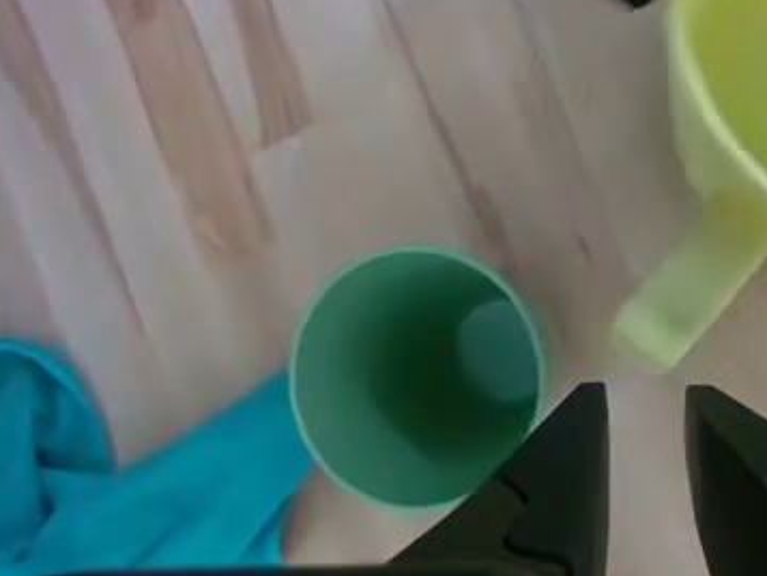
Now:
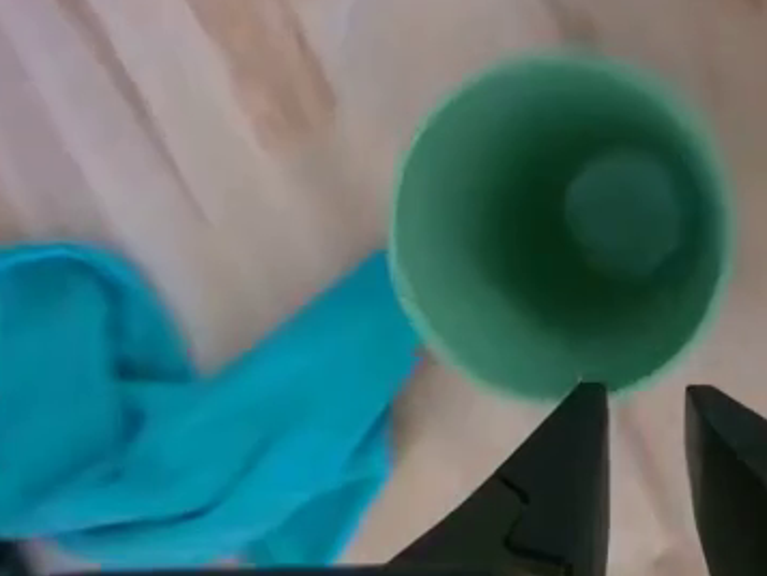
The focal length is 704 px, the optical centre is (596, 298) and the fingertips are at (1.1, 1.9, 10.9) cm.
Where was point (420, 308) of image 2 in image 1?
[306, 427]
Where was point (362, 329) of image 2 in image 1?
[268, 432]
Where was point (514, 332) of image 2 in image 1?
[385, 448]
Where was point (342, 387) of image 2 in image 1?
[244, 485]
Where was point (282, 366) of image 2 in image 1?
[193, 464]
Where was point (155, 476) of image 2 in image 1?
[63, 556]
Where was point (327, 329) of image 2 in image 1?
[239, 430]
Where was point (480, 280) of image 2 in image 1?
[365, 402]
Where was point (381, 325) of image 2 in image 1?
[283, 433]
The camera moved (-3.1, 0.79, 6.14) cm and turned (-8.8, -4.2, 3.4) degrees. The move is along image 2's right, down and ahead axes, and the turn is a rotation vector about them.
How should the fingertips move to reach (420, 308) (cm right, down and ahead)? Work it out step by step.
Same point in image 1: (306, 427)
Lens distortion: small
Corrected for the turn = (306, 427) rotated by (8.8, 4.2, -3.4) degrees = (374, 330)
Parallax in x = 374 - 420 = -46 px
Pixels from centre = 374 - 596 = -222 px
Depth = (focal length · move right - pixels from centre · move ahead) / parallax = (704 · (-3.1) - (-222) · 6.14) / (-46) = (-2182.4 - (-1363.08)) / (-46) = -819.32 / (-46) = 17.8 cm
Right of the camera = (x - centre x) · depth / focal length = (420 - 596) · 17.8 / 704 = -4.5 cm
Down from the camera = (y - centre y) · depth / focal length = (308 - 298) · 17.8 / 704 = 0.3 cm
Offset = (right, down, depth) - fingertips = (-4.5, 0.3, 17.8) - (1.1, 1.9, 10.9) = (-5.6, -1.6, 6.9) cm
Would the fingertips close on that exact spot? no
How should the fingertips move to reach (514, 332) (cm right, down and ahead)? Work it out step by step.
Same point in image 1: (385, 448)
Lens distortion: small
Corrected for the turn = (385, 448) rotated by (8.8, 4.2, -3.4) degrees = (450, 346)
Parallax in x = 450 - 514 = -64 px
Pixels from centre = 450 - 596 = -146 px
Depth = (focal length · move right - pixels from centre · move ahead) / parallax = (704 · (-3.1) - (-146) · 6.14) / (-64) = (-2182.4 - (-896.44)) / (-64) = -1285.96 / (-64) = 20.1 cm
Right of the camera = (x - centre x) · depth / focal length = (514 - 596) · 20.1 / 704 = -2.3 cm
Down from the camera = (y - centre y) · depth / focal length = (332 - 298) · 20.1 / 704 = 1.0 cm
Offset = (right, down, depth) - fingertips = (-2.3, 1.0, 20.1) - (1.1, 1.9, 10.9) = (-3.4, -0.9, 9.2) cm
Would the fingertips close on that exact spot? no
